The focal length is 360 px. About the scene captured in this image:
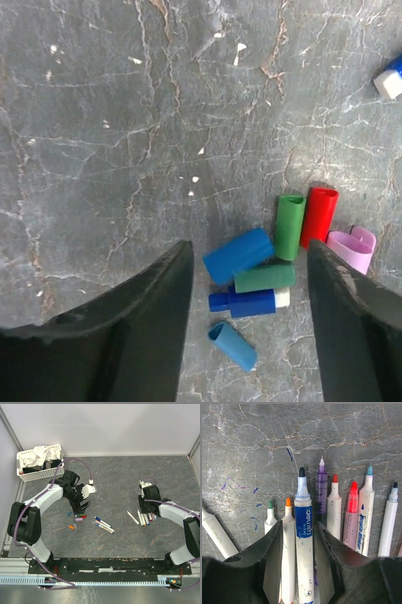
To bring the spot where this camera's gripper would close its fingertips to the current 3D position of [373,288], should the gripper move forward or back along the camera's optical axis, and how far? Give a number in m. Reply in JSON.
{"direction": "back", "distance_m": 0.060}

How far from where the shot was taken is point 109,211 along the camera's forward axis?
179 mm

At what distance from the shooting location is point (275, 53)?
0.148 m

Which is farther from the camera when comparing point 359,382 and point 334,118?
point 334,118

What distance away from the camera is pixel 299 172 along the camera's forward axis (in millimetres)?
165

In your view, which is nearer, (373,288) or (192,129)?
(373,288)

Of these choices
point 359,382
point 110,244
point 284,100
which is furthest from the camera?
point 110,244

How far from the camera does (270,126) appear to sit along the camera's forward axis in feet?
0.520

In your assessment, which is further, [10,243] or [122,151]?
[10,243]

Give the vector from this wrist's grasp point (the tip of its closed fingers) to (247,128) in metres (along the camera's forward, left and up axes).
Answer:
(0.012, -0.001, 0.051)

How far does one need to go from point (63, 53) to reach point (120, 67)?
0.87 inches

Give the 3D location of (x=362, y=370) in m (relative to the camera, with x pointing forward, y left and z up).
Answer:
(0.067, -0.032, -0.034)

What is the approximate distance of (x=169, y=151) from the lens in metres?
0.166

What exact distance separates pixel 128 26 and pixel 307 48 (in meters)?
0.073

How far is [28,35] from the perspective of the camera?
153 mm

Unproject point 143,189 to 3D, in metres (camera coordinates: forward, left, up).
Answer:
(0.173, 0.026, 0.006)

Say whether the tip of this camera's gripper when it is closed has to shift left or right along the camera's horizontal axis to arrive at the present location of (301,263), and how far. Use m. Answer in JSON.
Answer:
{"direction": "right", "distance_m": 0.032}

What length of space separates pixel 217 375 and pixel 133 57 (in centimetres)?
17.7

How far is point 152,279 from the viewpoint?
0.103 m

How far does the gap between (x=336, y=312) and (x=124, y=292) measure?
54 mm

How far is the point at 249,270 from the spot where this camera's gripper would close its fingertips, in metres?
0.030

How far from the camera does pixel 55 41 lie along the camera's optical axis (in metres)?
0.153

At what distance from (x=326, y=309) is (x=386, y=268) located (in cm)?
10.5

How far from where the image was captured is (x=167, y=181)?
17.2cm

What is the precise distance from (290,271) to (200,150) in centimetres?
7.3

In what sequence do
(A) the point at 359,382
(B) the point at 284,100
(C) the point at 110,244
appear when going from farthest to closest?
(C) the point at 110,244
(B) the point at 284,100
(A) the point at 359,382

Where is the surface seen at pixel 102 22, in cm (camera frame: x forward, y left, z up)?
(14.9, 3.8, 7.0)
